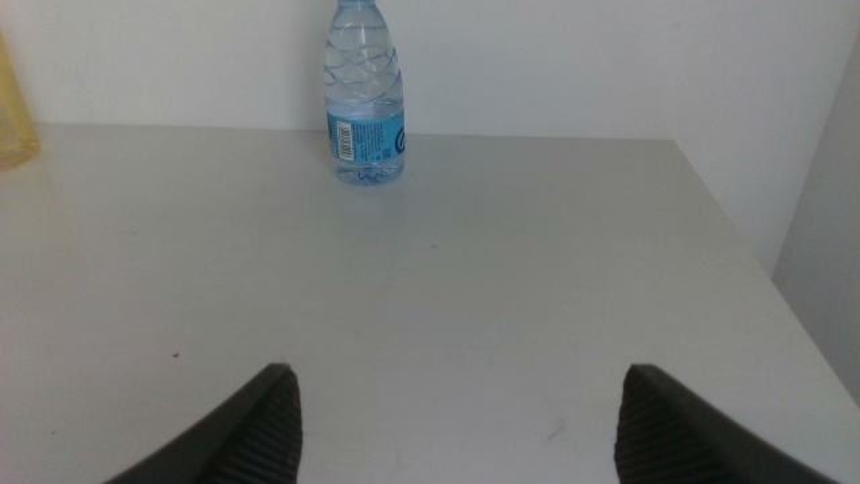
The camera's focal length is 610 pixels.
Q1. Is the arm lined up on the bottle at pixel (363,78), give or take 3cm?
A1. No.

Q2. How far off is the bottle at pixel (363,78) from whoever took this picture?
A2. 48.8cm.

